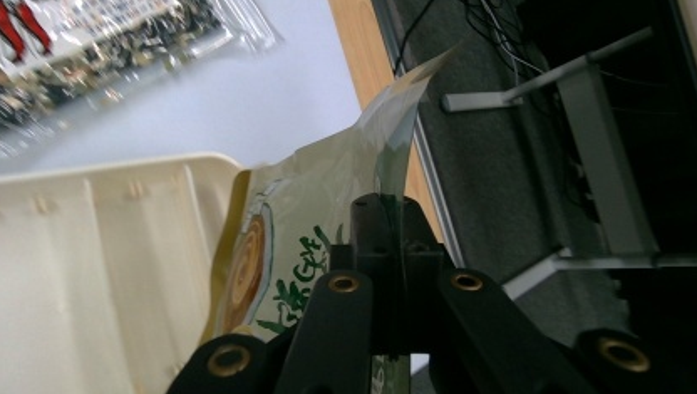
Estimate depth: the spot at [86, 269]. That's 226 mm.
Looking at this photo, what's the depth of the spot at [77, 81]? I'd estimate 232 mm.
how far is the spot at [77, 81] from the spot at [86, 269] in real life I'd say 120 mm.
